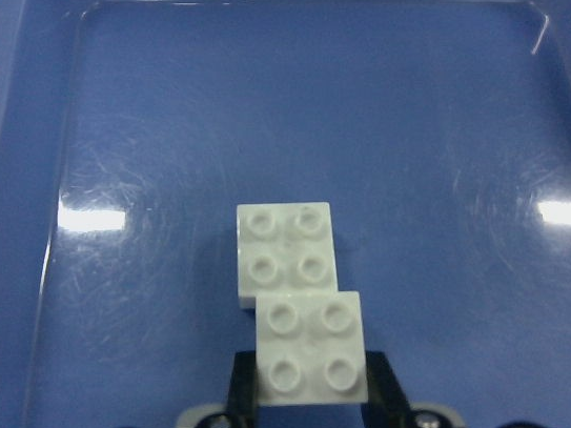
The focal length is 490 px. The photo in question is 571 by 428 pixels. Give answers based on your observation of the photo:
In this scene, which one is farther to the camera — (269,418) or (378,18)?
(378,18)

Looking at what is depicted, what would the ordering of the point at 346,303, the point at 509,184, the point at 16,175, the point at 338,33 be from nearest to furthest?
the point at 346,303, the point at 16,175, the point at 509,184, the point at 338,33

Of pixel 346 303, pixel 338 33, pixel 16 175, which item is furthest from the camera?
pixel 338 33

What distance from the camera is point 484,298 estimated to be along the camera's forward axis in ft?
0.595

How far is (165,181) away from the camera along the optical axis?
19.2cm

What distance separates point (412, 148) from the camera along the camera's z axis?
203 mm

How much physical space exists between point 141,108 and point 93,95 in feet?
0.072

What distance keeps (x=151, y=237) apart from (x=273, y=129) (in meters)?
0.066

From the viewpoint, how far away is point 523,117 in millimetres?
212

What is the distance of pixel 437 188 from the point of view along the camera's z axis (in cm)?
19.7

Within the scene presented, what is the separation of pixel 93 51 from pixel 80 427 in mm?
153

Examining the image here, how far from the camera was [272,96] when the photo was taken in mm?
209

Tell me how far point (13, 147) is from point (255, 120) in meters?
0.092

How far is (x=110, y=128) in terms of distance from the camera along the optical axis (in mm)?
199

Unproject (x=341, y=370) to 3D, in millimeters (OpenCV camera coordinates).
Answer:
(16, 46, 144)

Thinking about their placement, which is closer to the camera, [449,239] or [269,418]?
[269,418]

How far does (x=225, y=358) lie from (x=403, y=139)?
11.3 centimetres

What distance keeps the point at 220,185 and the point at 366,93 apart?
0.250ft

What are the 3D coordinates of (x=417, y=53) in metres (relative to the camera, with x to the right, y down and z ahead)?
(0.060, -0.073, 0.222)

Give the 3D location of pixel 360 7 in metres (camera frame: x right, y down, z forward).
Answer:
(0.035, -0.098, 0.231)

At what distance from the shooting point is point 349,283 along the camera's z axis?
180 mm

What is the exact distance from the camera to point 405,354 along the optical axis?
0.565ft

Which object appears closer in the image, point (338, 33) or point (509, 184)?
point (509, 184)
